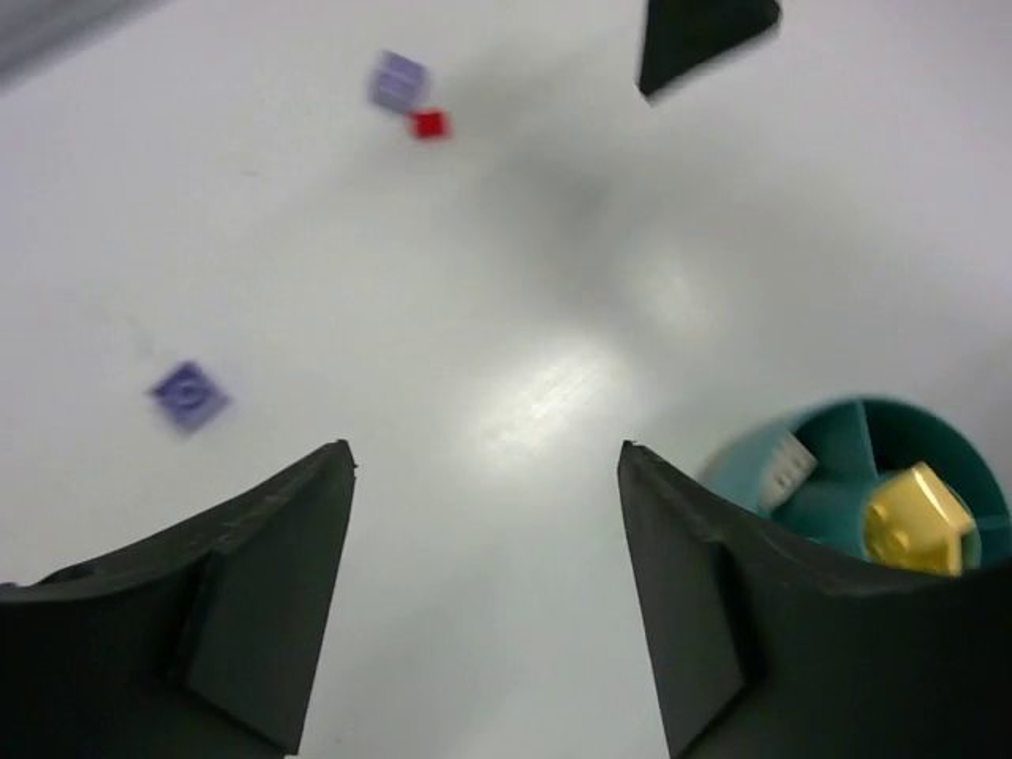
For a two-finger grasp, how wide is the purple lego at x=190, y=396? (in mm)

Somewhere near 34 millimeters.

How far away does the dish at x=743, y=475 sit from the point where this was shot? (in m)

Its depth is about 0.344 meters.

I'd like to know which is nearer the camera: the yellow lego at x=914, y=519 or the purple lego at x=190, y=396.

the yellow lego

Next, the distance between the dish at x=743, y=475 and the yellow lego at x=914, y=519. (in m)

approx 0.083 meters

